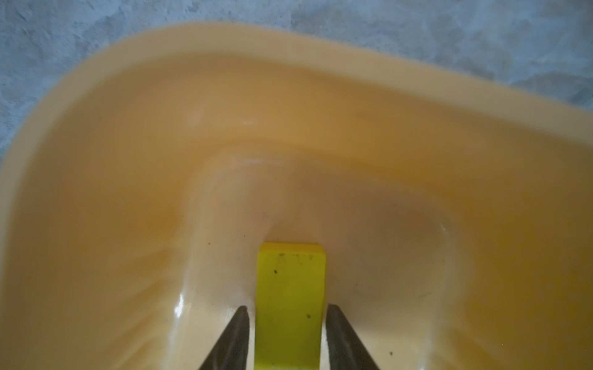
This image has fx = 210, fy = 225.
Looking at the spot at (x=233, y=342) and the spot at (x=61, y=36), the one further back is the spot at (x=61, y=36).
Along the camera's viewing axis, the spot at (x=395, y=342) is 0.104 m out.
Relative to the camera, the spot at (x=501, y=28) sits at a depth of 0.093 m.
